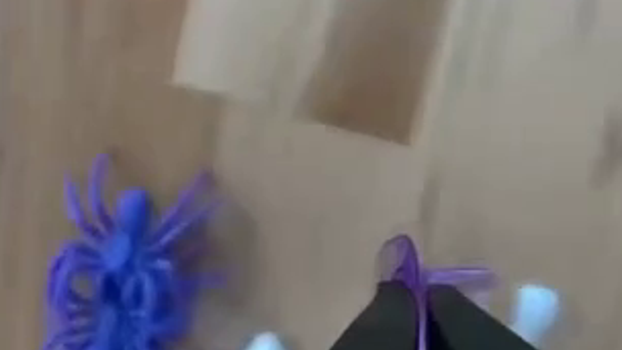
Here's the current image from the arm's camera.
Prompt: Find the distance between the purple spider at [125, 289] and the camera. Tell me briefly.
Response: It's about 11.3 cm away.

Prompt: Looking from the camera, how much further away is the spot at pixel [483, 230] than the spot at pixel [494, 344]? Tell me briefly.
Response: Roughly 4.1 cm farther from the camera.

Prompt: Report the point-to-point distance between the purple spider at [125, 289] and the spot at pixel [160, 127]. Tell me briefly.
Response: Close to 2.8 cm.

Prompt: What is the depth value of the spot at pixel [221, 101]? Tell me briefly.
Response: Approximately 11.7 cm.

